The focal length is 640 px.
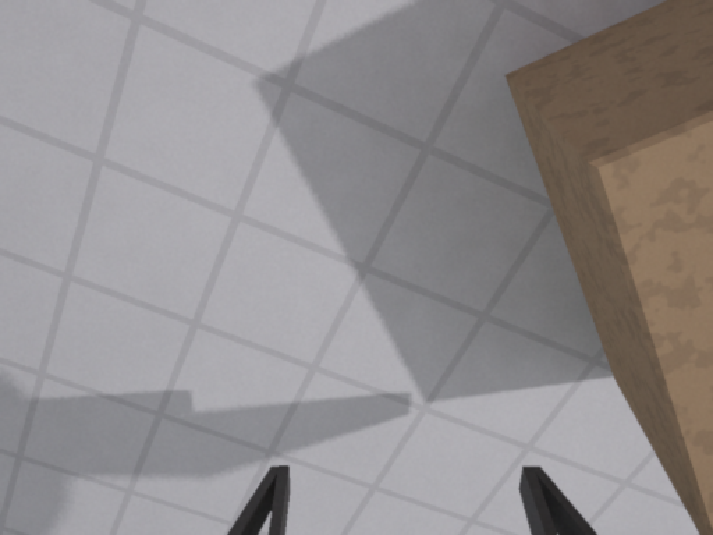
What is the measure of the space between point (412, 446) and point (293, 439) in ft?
0.107

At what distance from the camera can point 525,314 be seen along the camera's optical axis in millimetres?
154

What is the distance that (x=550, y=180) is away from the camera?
0.123 metres

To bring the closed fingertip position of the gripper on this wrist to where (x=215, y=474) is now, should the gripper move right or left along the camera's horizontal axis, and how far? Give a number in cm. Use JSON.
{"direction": "left", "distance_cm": 5.1}

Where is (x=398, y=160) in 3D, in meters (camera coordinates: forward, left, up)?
(0.137, -0.009, 0.023)

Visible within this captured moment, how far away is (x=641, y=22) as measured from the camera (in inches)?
4.55

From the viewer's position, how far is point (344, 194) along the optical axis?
0.140m

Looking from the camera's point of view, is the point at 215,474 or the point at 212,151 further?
the point at 215,474

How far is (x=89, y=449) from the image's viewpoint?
0.177 metres

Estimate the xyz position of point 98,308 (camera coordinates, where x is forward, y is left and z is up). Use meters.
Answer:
(0.155, 0.063, -0.010)

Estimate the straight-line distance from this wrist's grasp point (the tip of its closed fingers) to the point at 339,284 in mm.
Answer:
46

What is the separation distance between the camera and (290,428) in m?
0.172

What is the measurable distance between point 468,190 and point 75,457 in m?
0.131

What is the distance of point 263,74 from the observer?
129 mm

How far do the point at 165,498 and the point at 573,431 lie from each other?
0.117 m

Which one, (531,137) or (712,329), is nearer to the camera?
(712,329)

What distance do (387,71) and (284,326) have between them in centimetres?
6.6

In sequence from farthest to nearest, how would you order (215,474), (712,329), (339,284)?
(215,474), (339,284), (712,329)

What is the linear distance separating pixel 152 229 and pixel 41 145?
2.9 cm

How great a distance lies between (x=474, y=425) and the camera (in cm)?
17.0

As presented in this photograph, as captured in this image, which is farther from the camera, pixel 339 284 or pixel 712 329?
pixel 339 284

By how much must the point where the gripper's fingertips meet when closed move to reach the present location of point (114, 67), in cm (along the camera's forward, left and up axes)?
(-0.9, 5.9, 8.6)

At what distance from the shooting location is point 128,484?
18.3 centimetres

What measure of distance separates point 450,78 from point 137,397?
4.44 inches

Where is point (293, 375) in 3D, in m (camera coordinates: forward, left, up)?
(0.164, 0.016, -0.028)

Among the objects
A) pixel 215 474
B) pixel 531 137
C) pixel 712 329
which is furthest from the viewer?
pixel 215 474
